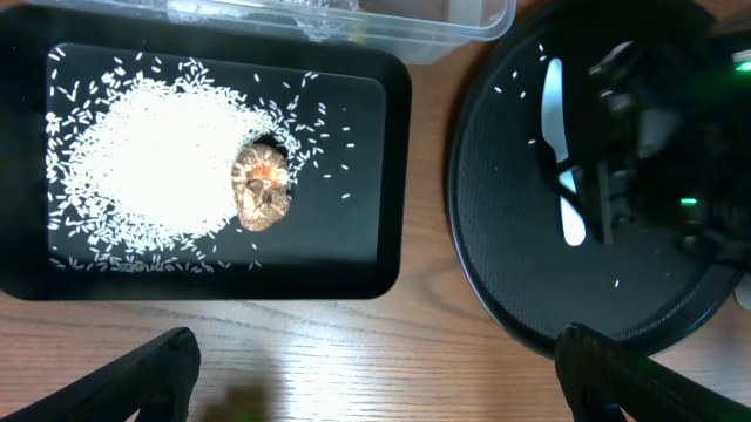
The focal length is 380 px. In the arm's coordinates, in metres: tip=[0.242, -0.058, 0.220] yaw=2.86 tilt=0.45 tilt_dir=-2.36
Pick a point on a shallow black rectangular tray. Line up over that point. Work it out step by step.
Shallow black rectangular tray: pixel (330, 250)
Going straight down, the gripper lands at: (314, 232)
Gap right in the image ≈ 0.013 m
Gap up in the image ≈ -0.016 m
Image right, in the arm's axes = (cos(yaw), sin(yaw)) = (cos(2.86), sin(2.86)) = (-0.961, 0.278)
Image up, in the arm's axes = (-sin(yaw), cos(yaw)) = (-0.278, -0.961)
Move = gap right × image right + gap up × image up = 0.013 × (-0.961, 0.278) + (-0.016) × (-0.278, -0.961) = (-0.008, 0.019) m
Target = tip + move = (0.242, -0.058) + (-0.008, 0.019) = (0.234, -0.039) m
Length of the move = √((-0.008)² + 0.019²) = 0.021 m
Lined up before the move (within 0.02 m)? 0.021 ≥ 0.02, so no
